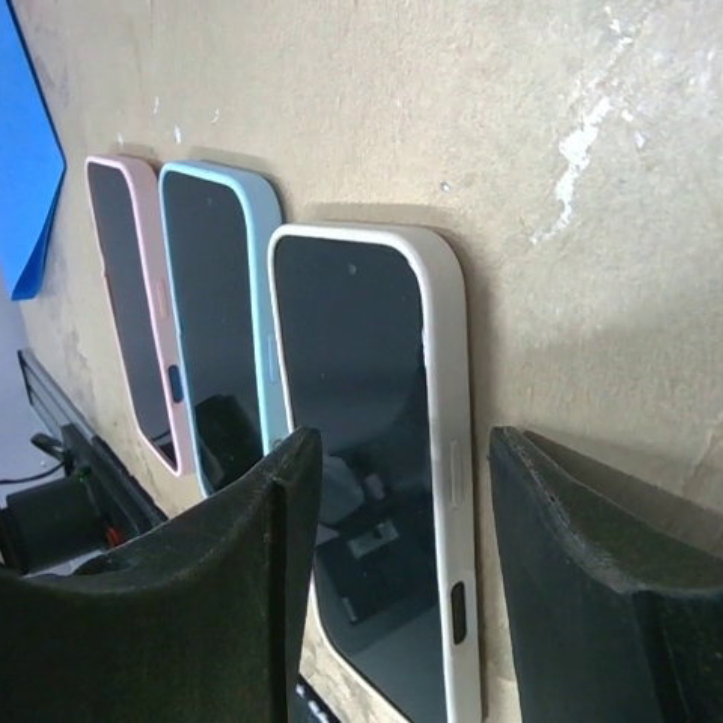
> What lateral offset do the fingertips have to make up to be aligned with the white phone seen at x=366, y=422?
left 1.1 centimetres
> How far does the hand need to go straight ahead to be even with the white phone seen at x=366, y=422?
1.8 centimetres
